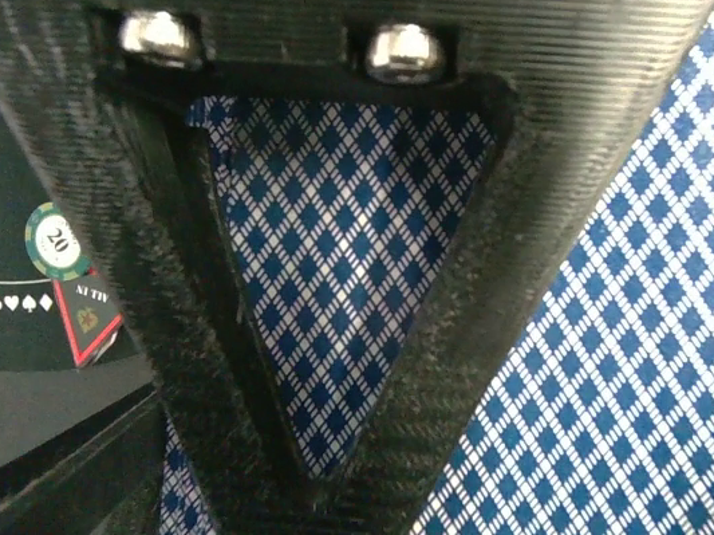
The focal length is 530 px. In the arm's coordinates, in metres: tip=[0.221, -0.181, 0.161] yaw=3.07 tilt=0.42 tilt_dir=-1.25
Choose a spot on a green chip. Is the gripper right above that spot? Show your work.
Green chip: pixel (55, 252)
Where the gripper would land: (418, 399)
Gap right in the picture ≈ -0.208 m
Gap up in the picture ≈ 0.006 m
Picture right, in the arm's axes = (cos(yaw), sin(yaw)) = (cos(3.07), sin(3.07)) = (-0.997, 0.072)
Picture up, in the arm's axes = (-sin(yaw), cos(yaw)) = (-0.072, -0.997)
Move = gap right × picture right + gap up × picture up = -0.208 × (-0.997, 0.072) + 0.006 × (-0.072, -0.997) = (0.207, -0.021) m
New position = tip + move = (0.221, -0.181) + (0.207, -0.021) = (0.428, -0.202) m
Length of the move = √(0.207² + (-0.021)²) = 0.208 m
Lined up (within 0.02 m)? 0.208 ≥ 0.02, so no
